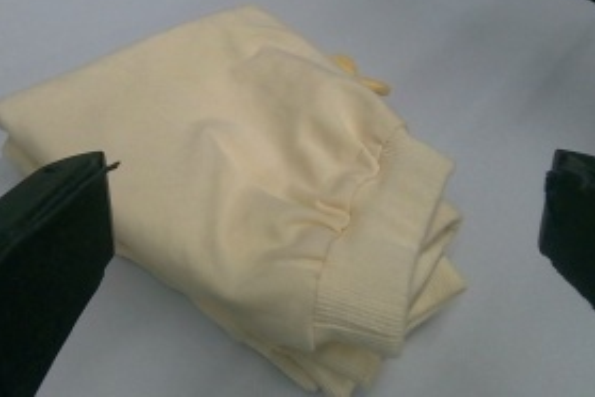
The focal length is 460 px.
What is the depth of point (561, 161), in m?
0.080
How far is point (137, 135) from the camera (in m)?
0.203
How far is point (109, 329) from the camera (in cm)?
18.8
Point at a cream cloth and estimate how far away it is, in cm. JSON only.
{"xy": [284, 214], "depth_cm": 17.7}
